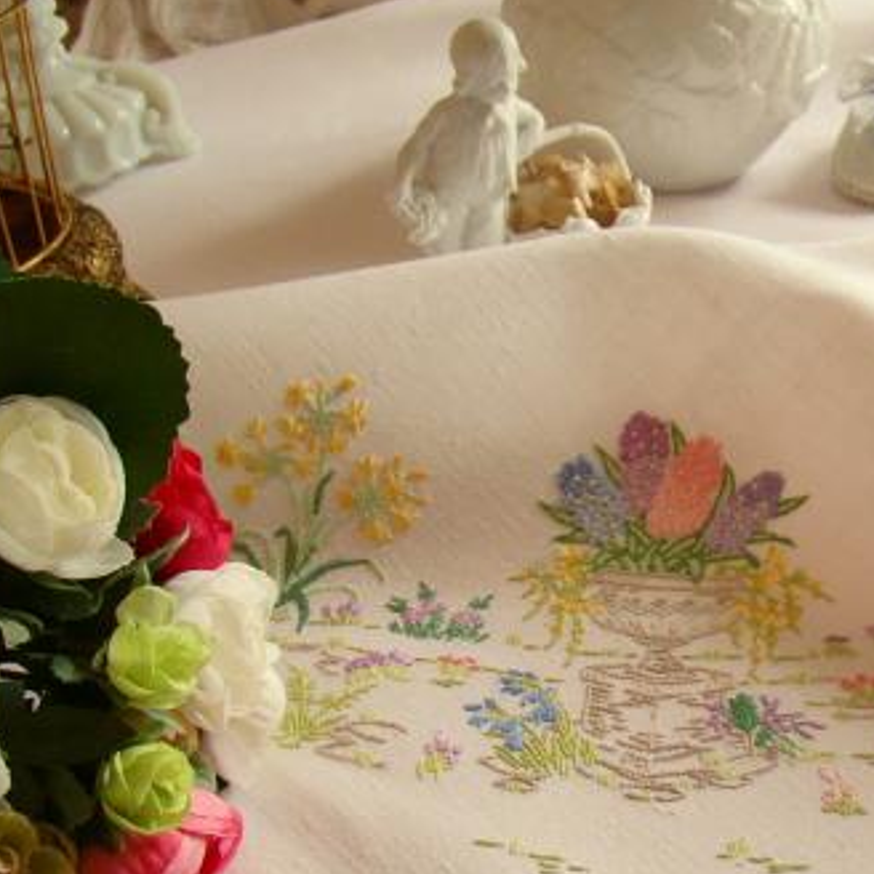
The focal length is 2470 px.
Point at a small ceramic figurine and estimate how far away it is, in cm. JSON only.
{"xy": [467, 147], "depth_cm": 94.3}
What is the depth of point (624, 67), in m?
1.002
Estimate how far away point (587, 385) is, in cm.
84.7
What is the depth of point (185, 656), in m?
0.660
